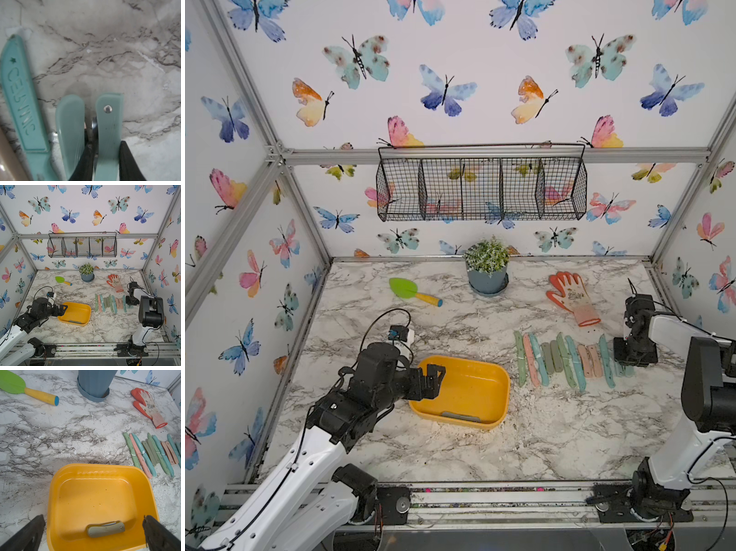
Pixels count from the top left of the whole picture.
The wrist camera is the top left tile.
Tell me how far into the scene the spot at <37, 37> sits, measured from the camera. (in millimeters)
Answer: 77 mm
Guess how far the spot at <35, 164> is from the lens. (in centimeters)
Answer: 9.6 cm
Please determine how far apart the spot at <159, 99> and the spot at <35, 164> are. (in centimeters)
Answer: 12.6 cm
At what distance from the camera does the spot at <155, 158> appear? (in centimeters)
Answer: 11.0 cm
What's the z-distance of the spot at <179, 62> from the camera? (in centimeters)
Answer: 8.3 cm
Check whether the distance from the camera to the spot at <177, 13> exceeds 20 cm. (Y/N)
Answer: N
